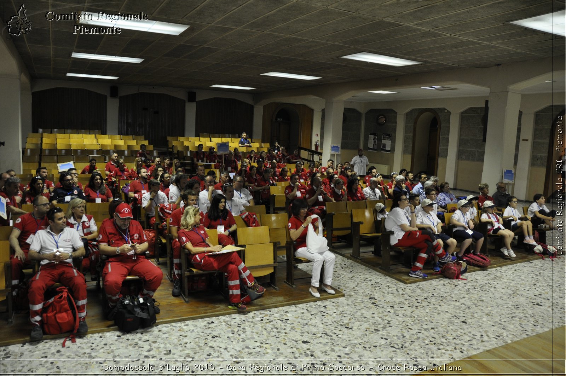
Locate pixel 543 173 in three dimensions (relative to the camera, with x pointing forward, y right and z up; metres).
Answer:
(13.94, 8.73, 0.50)

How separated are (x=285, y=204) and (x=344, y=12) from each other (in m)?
3.92

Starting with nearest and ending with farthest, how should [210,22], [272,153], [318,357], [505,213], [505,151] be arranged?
[318,357] → [210,22] → [505,213] → [505,151] → [272,153]

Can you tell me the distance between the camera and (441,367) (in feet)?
11.9

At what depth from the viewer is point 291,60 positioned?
33.0 feet

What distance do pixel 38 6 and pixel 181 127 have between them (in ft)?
45.6

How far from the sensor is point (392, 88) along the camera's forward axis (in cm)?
1245

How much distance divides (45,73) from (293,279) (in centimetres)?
1359

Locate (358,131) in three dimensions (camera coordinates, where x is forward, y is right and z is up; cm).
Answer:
(2222, 405, 304)

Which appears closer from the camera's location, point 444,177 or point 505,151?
point 505,151

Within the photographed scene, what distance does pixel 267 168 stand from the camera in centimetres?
993

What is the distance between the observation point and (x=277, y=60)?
398 inches

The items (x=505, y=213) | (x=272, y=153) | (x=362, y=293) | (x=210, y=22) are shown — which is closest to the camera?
(x=362, y=293)

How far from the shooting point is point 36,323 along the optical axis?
379 cm

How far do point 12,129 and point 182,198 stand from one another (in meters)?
7.83

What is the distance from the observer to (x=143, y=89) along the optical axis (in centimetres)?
1845

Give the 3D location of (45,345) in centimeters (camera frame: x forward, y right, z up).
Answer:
(369, -211, -140)

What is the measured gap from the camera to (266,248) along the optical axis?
5.18m

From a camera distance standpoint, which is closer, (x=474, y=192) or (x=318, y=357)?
(x=318, y=357)

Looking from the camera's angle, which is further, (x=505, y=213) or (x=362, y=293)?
(x=505, y=213)

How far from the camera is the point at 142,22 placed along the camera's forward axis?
6.91 metres

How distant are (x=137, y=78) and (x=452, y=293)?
44.6 ft

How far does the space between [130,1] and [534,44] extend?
6.71 meters
